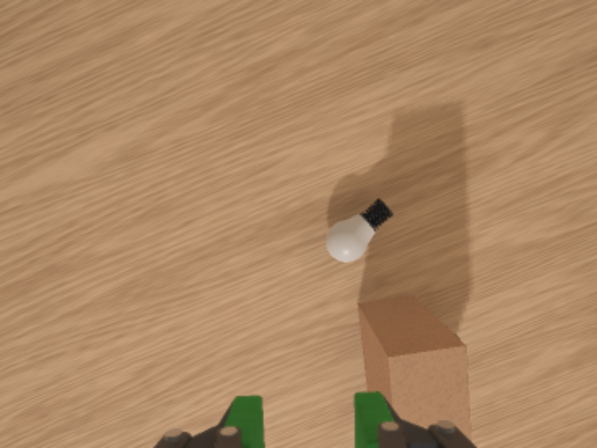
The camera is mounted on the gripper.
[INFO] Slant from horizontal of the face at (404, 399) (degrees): 0
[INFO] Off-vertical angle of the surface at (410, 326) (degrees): 0
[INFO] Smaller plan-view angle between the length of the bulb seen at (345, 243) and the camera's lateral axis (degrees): 42
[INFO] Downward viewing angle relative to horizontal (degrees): 82
